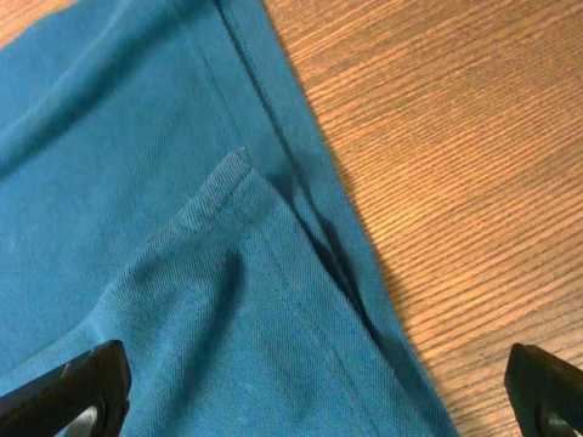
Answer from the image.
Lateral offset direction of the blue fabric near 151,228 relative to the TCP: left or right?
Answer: To line up with the blue fabric near 151,228, the gripper must shift left.
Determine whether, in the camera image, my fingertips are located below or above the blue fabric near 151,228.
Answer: The fingertips appear below the blue fabric near 151,228 in the camera image.
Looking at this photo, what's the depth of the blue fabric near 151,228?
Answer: From the lens, the blue fabric near 151,228 is about 0.198 m away.
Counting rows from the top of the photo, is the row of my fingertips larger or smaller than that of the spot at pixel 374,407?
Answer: The row number is smaller for the fingertips.
